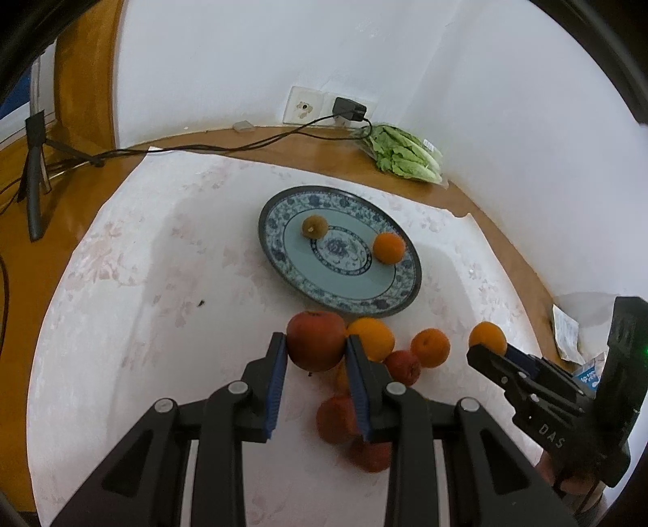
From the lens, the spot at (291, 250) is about 23.0 cm away.
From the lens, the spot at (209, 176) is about 27.5 cm away.
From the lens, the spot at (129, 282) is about 16.2 cm away.
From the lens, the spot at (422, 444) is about 5.2 cm away.
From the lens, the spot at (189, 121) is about 32.8 cm away.
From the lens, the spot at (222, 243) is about 21.7 cm away.
